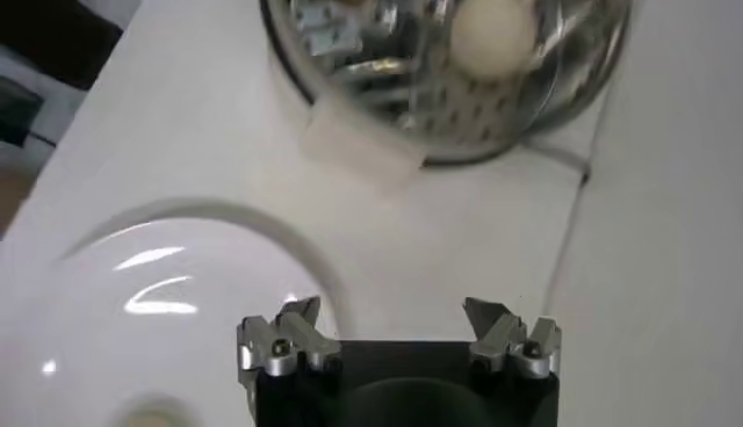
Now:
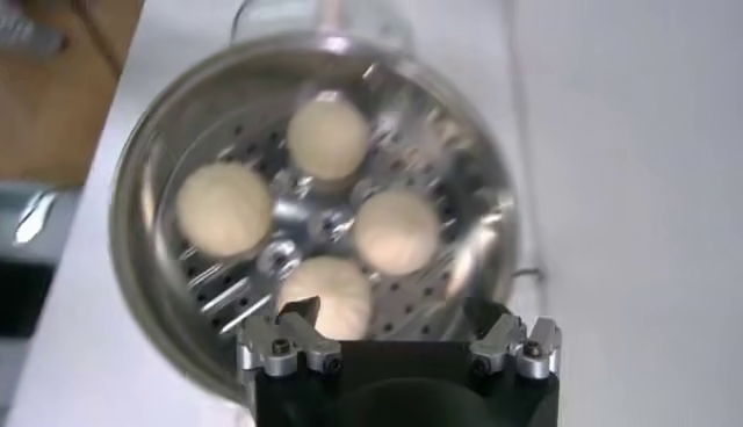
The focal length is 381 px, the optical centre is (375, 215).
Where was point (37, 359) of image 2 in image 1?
[119, 54]
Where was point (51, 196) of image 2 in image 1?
out of view
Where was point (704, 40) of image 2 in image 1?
out of view
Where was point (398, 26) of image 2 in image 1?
out of view
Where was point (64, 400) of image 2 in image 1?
[135, 99]
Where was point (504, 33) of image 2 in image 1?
out of view
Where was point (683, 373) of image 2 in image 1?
[675, 304]
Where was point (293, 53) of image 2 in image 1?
out of view
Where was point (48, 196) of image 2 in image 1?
out of view
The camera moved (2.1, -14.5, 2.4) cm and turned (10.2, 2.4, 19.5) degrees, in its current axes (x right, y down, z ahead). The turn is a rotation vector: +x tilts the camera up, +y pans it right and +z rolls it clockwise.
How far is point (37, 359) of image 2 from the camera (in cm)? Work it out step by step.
Match in image 1: (119, 54)
Lens distortion: small
Corrected for the turn = (119, 54) rotated by (-10.2, -2.4, -19.5) degrees = (78, 219)
Parallax in y = 219 - 359 = -140 px
Pixels from centre = 219 - 215 = 4 px
Depth = (focal length · move down - pixels from centre · move ahead) / parallax = (381 · (-14.5) - 4 · 2.4) / (-140) = (-5524.5 - 9.6) / (-140) = -5534.1 / (-140) = 39.5 cm
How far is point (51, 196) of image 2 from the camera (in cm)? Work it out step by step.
Match in image 1: out of view, so can't triangulate
Depth by eye ≈ 94.1 cm
